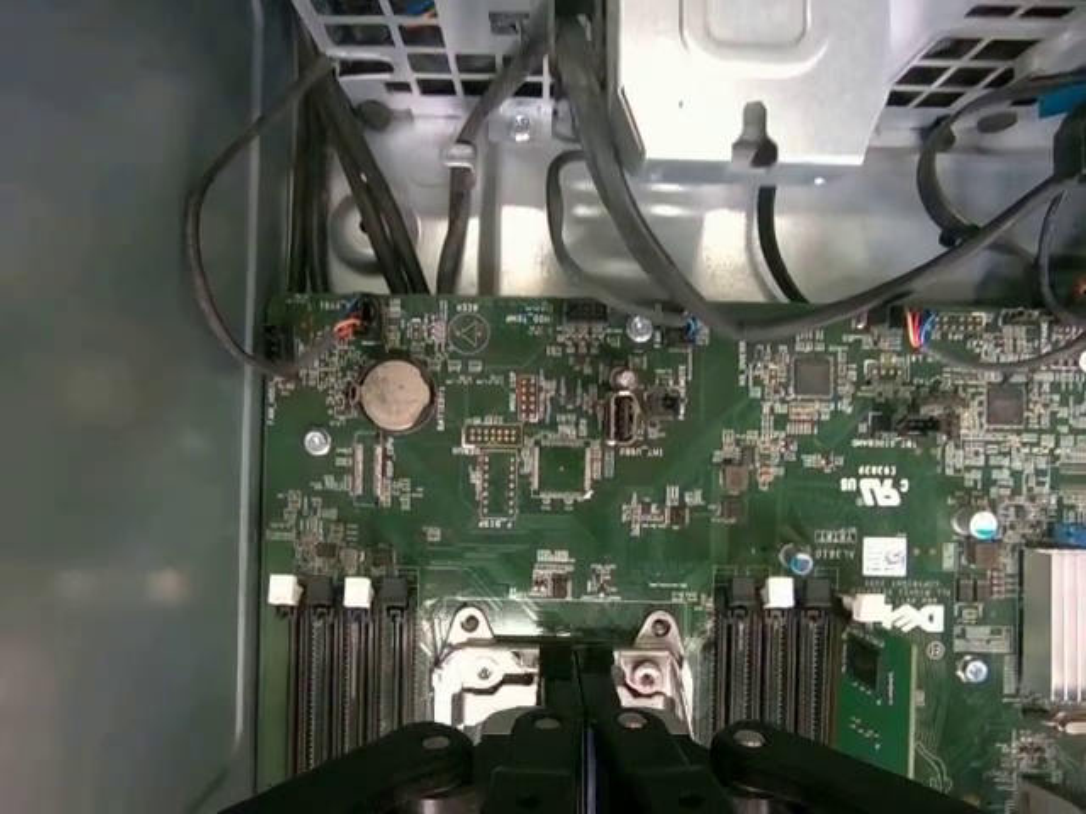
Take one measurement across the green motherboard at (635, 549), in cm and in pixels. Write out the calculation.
Actual span ≈ 22.5 cm
Edge pixels: (261, 539), (1020, 561)
Span in the image = √((1020 − 261)² + (561 − 539)²) = 759 px
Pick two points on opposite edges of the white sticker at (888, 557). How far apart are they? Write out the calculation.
Actual span ≈ 1.3 cm
Edge pixels: (862, 557), (906, 557)
Span in the image = 906 − 862 = 44 px
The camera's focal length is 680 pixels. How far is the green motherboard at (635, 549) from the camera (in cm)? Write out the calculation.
Distance = focal length × actual span / span in the image = 680 × 22.5 / 759 = 20.2 cm
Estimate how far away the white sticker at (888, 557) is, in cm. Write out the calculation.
Distance = focal length × actual span / span in the image = 680 × 1.3 / 44 = 20.1 cm
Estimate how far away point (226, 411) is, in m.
0.182
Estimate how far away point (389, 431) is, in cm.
19.6
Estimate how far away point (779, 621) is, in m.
0.192
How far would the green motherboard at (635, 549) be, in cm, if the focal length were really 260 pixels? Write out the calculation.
Distance = focal length × actual span / span in the image = 260 × 22.5 / 759 = 7.7 cm
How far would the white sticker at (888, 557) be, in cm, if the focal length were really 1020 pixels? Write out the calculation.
Distance = focal length × actual span / span in the image = 1020 × 1.3 / 44 = 30.1 cm
